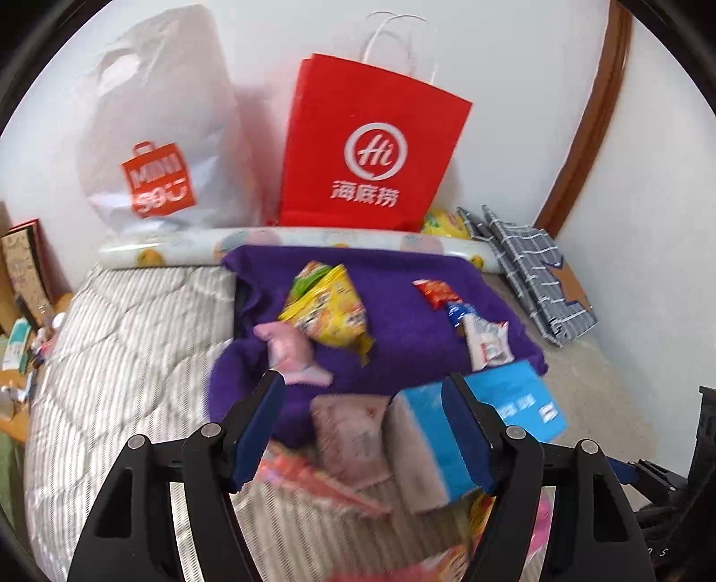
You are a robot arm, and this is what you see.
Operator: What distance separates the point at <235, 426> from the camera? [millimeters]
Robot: 73
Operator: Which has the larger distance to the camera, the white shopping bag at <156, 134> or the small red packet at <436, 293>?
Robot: small red packet
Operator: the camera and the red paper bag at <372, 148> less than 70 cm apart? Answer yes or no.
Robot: yes
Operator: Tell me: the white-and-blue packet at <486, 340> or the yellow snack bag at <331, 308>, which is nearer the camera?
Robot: yellow snack bag
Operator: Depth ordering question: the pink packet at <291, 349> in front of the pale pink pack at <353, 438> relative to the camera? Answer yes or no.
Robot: no
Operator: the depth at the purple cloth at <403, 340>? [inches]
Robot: 11.5
